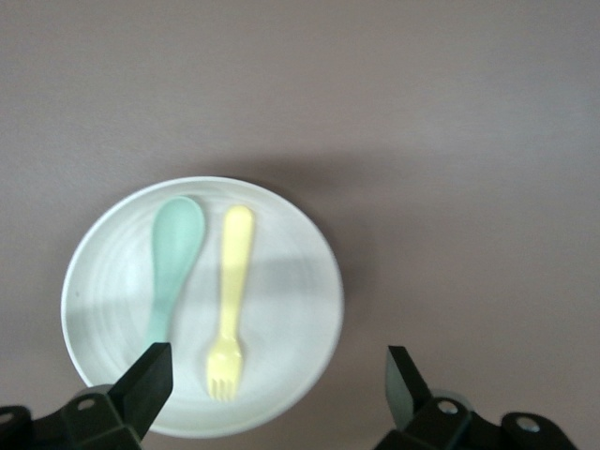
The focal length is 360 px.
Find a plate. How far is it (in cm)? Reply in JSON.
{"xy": [292, 304], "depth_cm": 30.1}
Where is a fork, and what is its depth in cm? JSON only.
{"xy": [223, 361], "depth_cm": 28.8}
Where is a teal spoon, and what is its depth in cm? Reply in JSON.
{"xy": [180, 225], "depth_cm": 26.2}
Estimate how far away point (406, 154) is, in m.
0.304
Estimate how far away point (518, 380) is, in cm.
35.8
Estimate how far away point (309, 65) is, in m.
0.279
